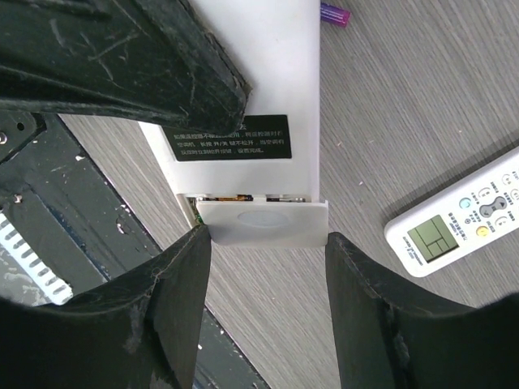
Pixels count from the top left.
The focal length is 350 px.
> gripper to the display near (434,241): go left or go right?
Right.
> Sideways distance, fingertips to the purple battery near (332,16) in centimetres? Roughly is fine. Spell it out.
Four centimetres to the right.
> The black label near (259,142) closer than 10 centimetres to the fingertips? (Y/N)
Y.
